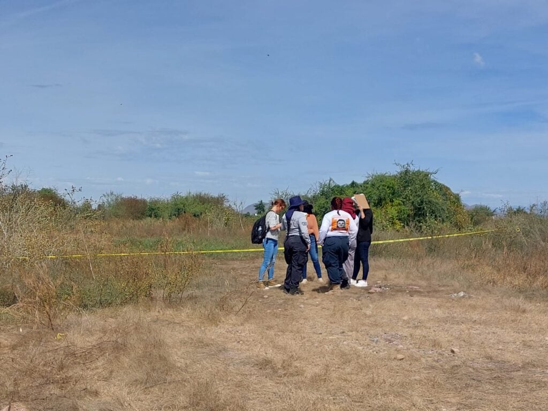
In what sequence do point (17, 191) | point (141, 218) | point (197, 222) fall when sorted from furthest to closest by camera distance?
point (141, 218) > point (197, 222) > point (17, 191)

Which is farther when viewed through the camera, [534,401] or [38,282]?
[38,282]

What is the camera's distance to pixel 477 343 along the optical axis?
7.46 metres

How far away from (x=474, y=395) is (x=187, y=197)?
100 feet

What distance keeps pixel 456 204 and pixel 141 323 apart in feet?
50.4

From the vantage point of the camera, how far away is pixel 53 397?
5.55 meters

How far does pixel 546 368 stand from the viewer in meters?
6.45

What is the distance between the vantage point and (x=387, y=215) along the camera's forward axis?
18500mm

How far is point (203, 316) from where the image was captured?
28.4 feet

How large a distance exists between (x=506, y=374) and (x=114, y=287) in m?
6.06

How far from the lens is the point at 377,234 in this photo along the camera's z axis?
17312 mm

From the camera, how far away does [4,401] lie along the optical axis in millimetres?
5477

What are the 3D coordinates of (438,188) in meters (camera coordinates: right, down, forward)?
(5.41, -0.57, 19.34)

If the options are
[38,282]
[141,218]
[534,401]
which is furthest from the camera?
[141,218]

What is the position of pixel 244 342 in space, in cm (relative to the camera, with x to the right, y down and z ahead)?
(-37, 176, 756)

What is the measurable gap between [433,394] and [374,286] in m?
6.09

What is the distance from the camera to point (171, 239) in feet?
38.8

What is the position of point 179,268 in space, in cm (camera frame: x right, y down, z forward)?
(-164, 110, 1021)

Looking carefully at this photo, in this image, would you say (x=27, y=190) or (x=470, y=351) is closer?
(x=470, y=351)

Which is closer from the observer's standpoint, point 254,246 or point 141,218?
point 254,246

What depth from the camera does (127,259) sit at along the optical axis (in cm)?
1027

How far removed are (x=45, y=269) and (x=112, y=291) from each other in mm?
1080

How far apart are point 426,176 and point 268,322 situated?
38.3ft
